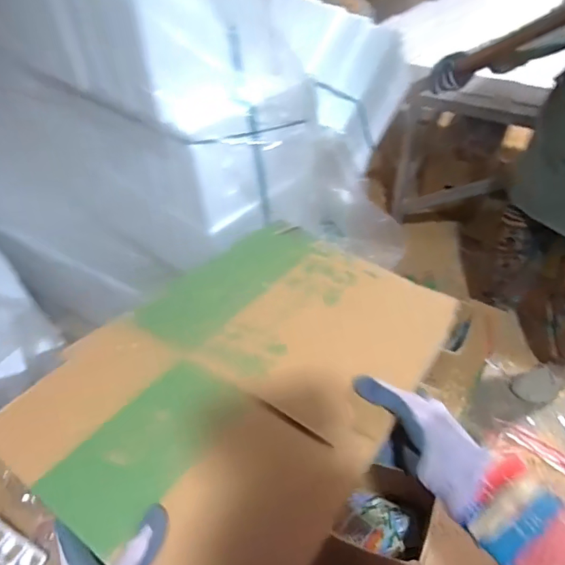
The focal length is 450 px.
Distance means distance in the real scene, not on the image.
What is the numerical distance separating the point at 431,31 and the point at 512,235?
36.64 inches

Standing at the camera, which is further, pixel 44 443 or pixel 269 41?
pixel 269 41

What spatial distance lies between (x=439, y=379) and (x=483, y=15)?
58.60 inches

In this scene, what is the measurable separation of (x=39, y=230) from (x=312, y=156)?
3.968ft

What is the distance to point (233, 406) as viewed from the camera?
0.424 meters

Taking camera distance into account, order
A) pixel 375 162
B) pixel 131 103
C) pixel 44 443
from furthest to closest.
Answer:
1. pixel 375 162
2. pixel 131 103
3. pixel 44 443

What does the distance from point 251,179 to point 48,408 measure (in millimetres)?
552

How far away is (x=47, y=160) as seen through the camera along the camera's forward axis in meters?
1.265

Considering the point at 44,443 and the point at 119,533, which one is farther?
the point at 44,443

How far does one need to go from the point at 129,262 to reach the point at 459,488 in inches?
46.70

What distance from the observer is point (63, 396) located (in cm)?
44.4

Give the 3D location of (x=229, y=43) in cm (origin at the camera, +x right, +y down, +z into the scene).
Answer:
(-8.1, -36.2, 72.9)

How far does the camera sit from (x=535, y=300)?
61.19 inches

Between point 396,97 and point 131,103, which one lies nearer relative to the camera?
point 131,103

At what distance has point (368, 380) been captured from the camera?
0.433m

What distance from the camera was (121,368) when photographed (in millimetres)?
486

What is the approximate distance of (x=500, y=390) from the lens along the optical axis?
5.143ft

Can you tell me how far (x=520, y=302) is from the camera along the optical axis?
5.364 ft

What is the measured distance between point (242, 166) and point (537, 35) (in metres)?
0.809

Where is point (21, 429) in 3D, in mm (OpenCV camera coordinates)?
(-244, 138, 403)

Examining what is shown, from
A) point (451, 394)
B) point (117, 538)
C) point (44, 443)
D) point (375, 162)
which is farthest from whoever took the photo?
point (375, 162)

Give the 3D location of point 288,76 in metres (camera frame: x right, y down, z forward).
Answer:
(0.010, -0.354, 0.823)

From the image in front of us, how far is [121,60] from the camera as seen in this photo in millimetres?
714
